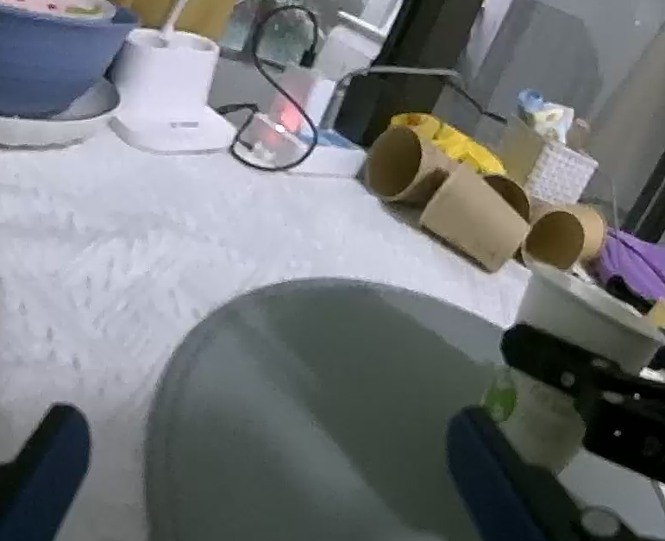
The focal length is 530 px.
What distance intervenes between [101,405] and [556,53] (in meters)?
0.836

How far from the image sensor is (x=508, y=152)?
0.615 m

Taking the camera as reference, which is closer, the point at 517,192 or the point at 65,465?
the point at 65,465

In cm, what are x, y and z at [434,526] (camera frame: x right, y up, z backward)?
(4.4, -10.3, -19.4)

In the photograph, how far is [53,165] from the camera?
11.61 inches

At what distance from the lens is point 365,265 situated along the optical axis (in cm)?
36.6

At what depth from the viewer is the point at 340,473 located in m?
0.198

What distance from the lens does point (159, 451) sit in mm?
169

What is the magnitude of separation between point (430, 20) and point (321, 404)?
52.1cm

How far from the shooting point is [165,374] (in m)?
0.202

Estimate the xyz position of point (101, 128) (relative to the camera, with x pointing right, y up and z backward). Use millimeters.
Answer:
(-174, 110, -367)

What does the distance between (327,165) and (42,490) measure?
424 millimetres

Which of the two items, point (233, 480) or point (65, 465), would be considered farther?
point (233, 480)

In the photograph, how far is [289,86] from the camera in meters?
0.452

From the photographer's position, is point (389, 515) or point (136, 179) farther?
point (136, 179)

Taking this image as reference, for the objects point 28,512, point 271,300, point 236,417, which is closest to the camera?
point 28,512

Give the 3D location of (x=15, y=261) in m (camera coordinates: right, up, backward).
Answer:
(-0.144, 0.004, -0.211)

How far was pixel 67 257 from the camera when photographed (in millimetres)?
232

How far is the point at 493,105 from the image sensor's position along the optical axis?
2.503 feet

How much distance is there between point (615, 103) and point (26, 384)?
107.2cm

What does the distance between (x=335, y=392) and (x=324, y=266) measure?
0.120 m

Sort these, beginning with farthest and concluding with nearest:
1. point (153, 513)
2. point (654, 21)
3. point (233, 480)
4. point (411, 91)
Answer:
point (654, 21), point (411, 91), point (233, 480), point (153, 513)

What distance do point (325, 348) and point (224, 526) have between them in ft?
0.392
